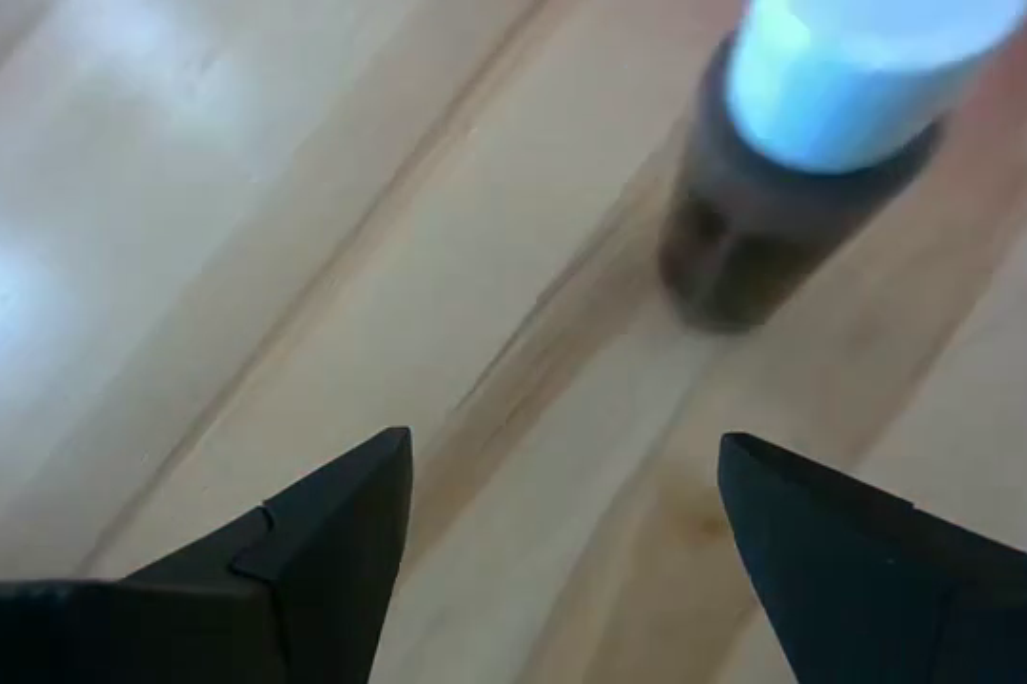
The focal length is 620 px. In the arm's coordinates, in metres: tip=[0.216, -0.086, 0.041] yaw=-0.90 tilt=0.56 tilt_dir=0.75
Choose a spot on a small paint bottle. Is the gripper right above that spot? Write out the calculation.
Small paint bottle: pixel (837, 75)
Going straight down, the gripper lands at: (561, 461)
Offset right in the image ≈ 0.028 m
Offset up in the image ≈ 0.038 m
Image right, in the arm's axes = (cos(yaw), sin(yaw)) = (cos(-0.90), sin(-0.90)) = (0.622, -0.783)
Image up, in the arm's axes = (-sin(yaw), cos(yaw)) = (0.783, 0.622)
Move = offset right · image right + offset up · image up = 0.028 · (0.622, -0.783) + 0.038 · (0.783, 0.622) = (0.047, 0.002) m
Goal = tip + move = (0.216, -0.086) + (0.047, 0.002) = (0.263, -0.084) m
Length of the move = √(0.047² + 0.002²) = 0.047 m
Lined up (within 0.02 m)? 0.047 ≥ 0.02, so no
